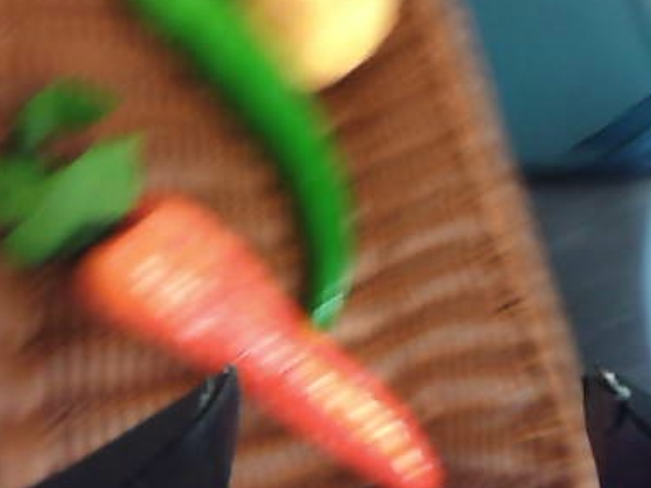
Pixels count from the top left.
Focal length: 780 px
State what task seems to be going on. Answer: The gripper seems to be reaching to pick up or having just put down one of the vegetables.
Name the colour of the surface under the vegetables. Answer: Brown
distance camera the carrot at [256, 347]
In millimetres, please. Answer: 253 millimetres
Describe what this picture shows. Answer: A blurry close-up of an orange-red carrot with green leaves, a long curved green vegetable and part of a round yellow item on a brown woven-looking surface, with dark gripper fingers at the bottom edge.
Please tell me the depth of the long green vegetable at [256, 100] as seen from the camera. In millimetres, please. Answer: 282 millimetres
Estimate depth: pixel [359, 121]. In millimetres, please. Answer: 326 millimetres
